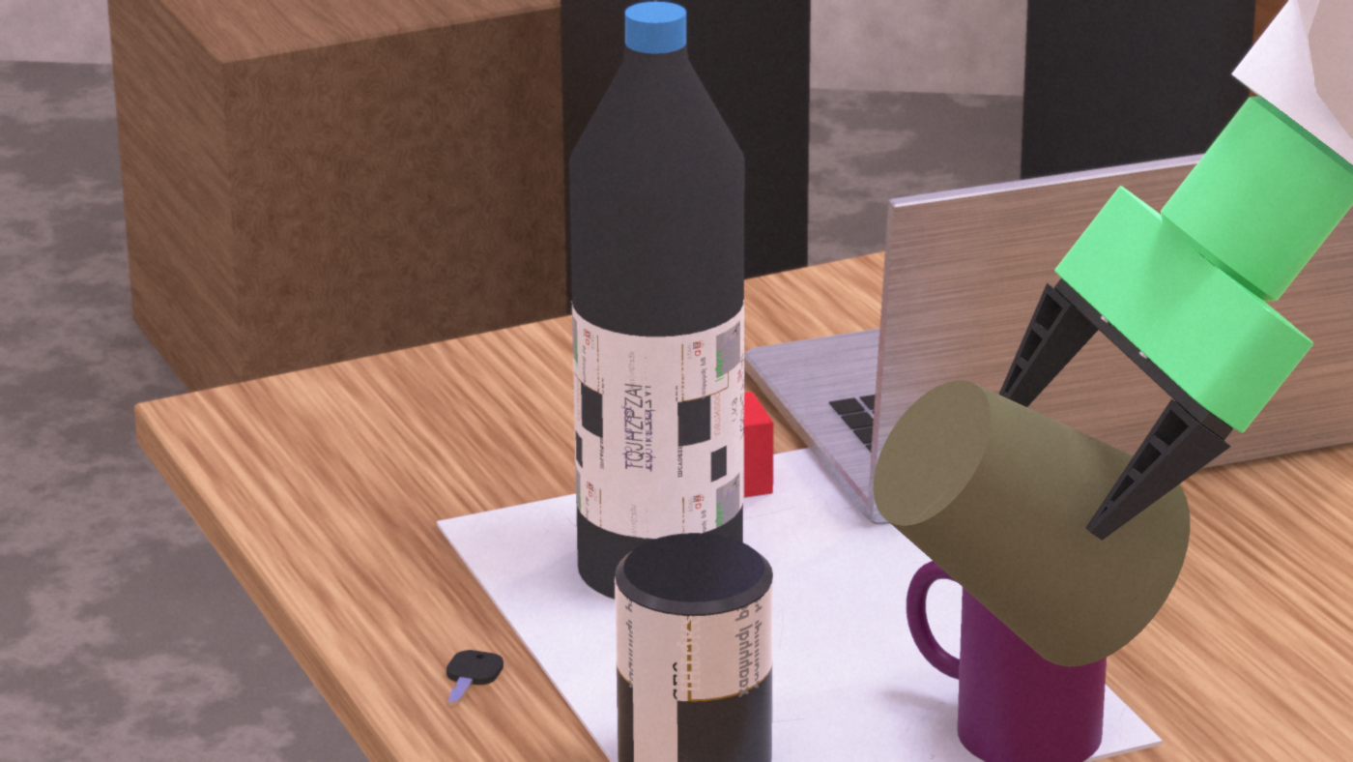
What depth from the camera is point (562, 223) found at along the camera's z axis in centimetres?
392.9

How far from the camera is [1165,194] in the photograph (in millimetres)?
1855

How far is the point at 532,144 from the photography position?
3.871m

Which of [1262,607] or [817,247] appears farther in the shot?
[817,247]

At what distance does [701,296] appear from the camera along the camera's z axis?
1761mm

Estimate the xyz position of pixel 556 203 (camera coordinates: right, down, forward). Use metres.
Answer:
(-0.134, -0.197, 3.914)

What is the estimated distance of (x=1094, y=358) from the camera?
74.67 inches

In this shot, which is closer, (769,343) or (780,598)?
(780,598)

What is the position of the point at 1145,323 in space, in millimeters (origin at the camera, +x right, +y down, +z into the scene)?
(180, -22, 1350)

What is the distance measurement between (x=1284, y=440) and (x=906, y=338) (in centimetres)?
25.9

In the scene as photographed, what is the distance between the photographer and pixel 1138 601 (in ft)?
4.470

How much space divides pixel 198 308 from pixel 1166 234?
2.675m

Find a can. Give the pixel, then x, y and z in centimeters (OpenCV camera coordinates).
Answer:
(694, 651), at (0.8, 12.4, 162.3)

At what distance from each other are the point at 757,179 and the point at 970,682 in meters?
1.761

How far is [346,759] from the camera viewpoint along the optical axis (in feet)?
11.000

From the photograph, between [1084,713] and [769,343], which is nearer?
[1084,713]

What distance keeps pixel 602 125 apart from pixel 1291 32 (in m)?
0.496

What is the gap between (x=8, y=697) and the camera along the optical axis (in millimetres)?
3457

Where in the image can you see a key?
[472,671]
